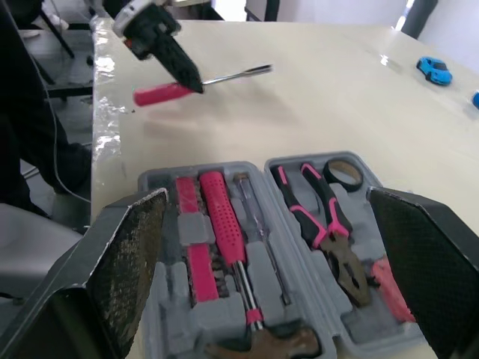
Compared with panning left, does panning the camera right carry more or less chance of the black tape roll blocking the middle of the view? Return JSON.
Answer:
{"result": "more"}
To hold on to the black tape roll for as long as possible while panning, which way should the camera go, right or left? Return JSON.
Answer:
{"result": "right"}
